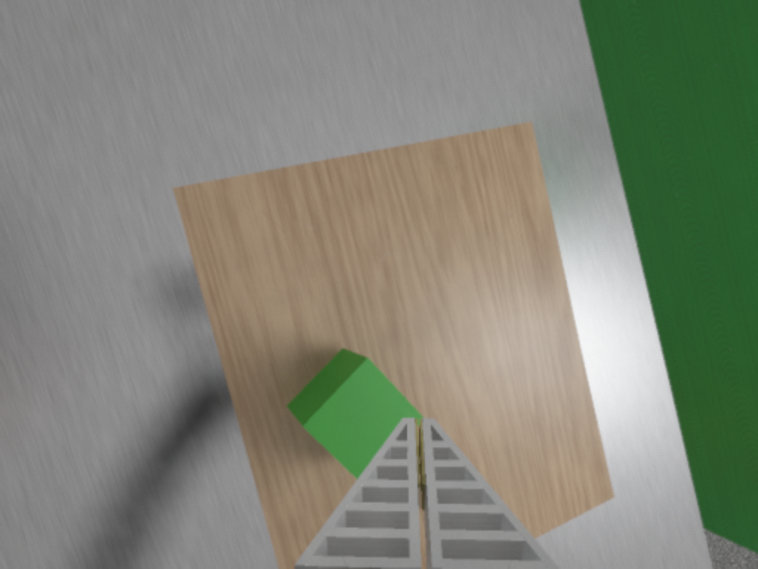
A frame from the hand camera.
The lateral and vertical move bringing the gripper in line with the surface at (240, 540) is 9.2 cm to the left and 14.5 cm down.
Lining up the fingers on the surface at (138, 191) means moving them 14.4 cm to the left and 3.1 cm up.
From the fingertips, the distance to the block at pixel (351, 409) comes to 10.2 cm.
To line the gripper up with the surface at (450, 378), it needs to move 2.9 cm to the right.
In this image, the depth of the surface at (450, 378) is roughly 33.4 cm.
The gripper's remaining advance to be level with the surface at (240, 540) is 5.8 cm.
